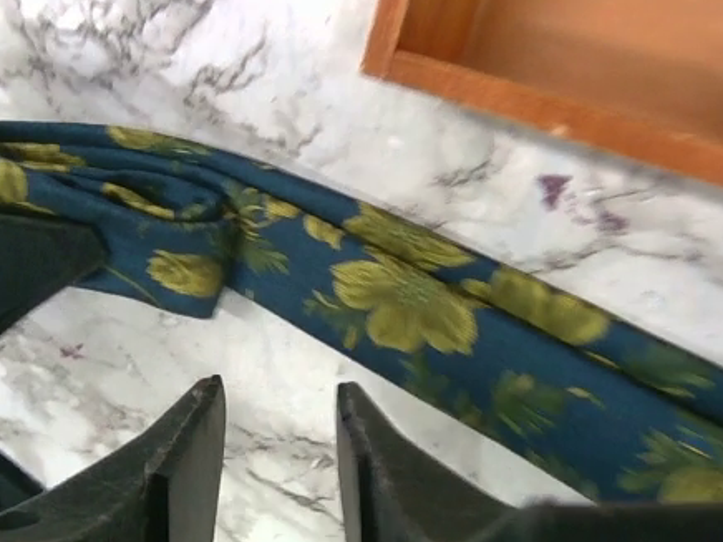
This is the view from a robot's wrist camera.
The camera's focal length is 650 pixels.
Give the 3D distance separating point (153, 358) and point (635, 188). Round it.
17 centimeters
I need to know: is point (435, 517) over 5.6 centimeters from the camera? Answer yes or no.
Yes
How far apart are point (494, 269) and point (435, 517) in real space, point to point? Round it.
11 centimeters
